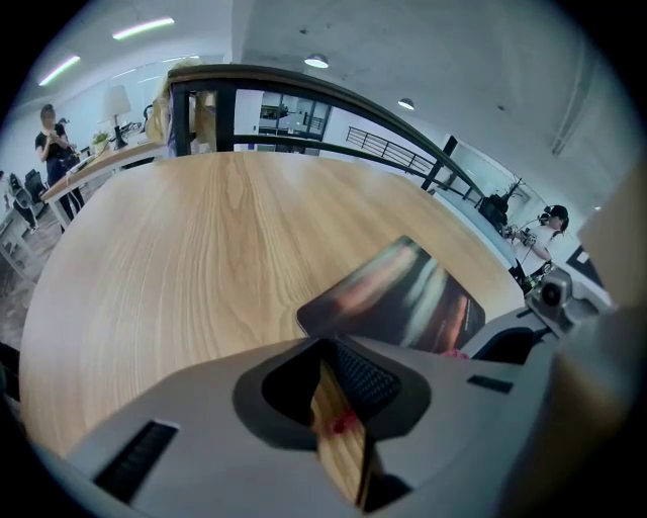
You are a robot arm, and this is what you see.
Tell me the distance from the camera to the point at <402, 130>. 58.0 centimeters
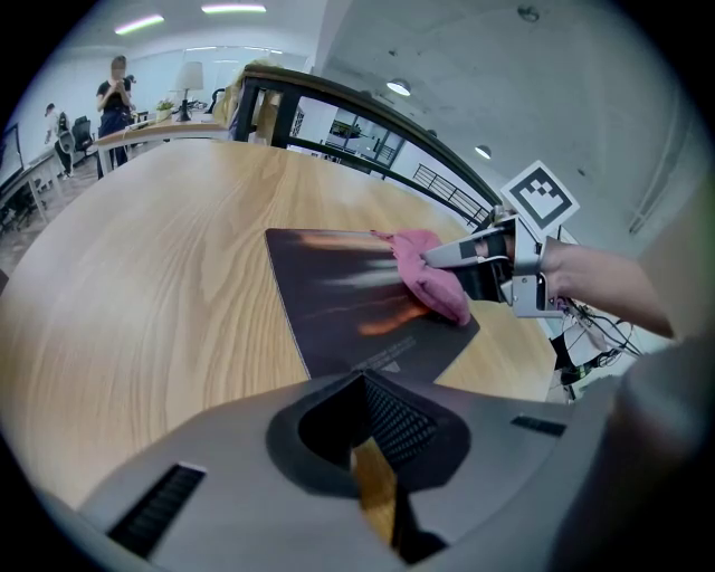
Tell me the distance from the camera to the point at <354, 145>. 493.1 centimeters
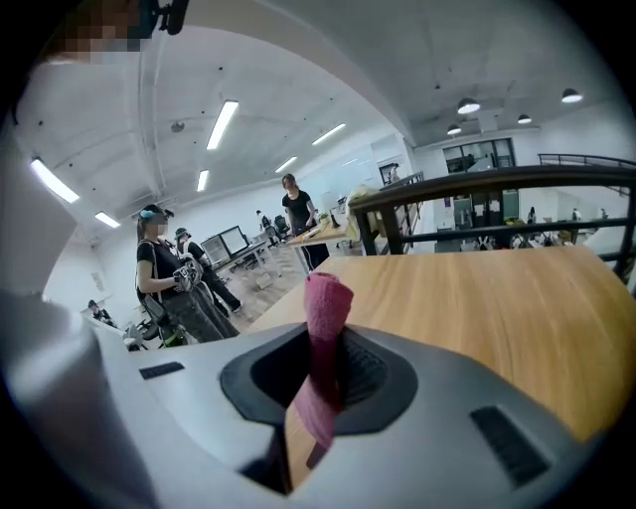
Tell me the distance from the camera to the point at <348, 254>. 256.9 centimeters
